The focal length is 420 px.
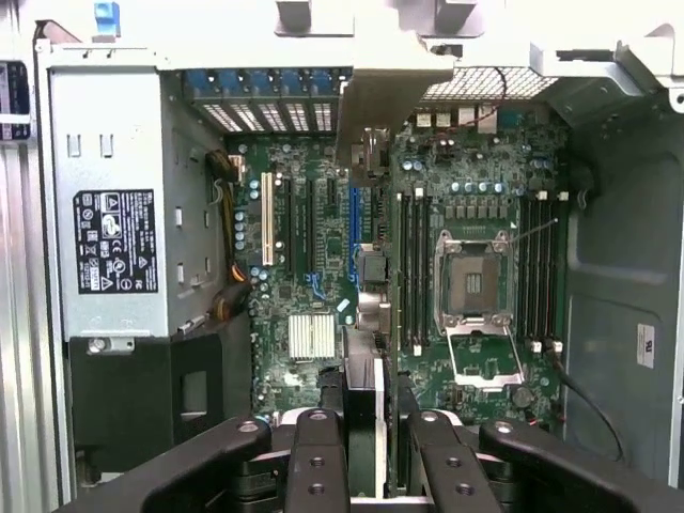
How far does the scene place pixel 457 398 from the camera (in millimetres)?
405

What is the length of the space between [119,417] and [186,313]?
0.077 meters

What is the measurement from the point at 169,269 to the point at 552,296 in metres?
0.347

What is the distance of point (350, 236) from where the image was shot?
399mm

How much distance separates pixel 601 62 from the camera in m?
0.268

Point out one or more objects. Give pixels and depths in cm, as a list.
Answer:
- gpu (364, 385): 12.7 cm

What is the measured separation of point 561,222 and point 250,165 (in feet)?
0.997

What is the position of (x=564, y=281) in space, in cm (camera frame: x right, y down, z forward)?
(22.0, 1.9, 41.0)

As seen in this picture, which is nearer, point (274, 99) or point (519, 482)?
point (519, 482)

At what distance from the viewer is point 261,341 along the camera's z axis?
410mm

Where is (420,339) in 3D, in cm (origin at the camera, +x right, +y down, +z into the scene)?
(7.7, 7.5, 40.9)

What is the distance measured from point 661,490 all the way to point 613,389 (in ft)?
1.030

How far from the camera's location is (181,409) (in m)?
0.278

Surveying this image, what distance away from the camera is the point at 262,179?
387 mm

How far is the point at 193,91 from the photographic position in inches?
11.37

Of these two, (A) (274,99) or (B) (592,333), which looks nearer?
(A) (274,99)

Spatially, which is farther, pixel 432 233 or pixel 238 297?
pixel 432 233

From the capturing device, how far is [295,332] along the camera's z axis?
0.405m
